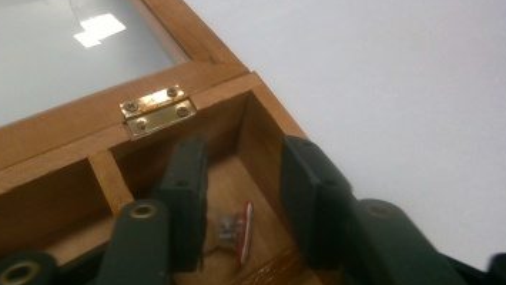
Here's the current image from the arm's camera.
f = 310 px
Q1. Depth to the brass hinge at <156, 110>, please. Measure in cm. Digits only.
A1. 11

